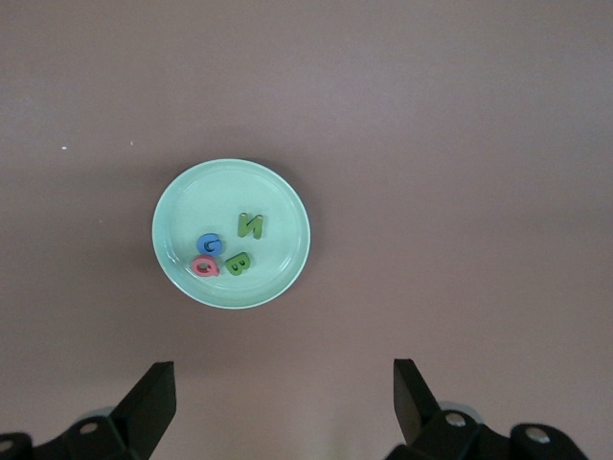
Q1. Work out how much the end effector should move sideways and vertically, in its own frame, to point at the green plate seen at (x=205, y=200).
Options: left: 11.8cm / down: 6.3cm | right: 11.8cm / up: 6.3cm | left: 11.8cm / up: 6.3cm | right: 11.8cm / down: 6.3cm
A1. left: 11.8cm / up: 6.3cm

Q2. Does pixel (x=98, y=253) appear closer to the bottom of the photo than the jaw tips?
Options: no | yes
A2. no

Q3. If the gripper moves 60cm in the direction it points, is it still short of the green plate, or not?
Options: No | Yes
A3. No

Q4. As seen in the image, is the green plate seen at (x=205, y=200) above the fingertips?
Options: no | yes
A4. yes

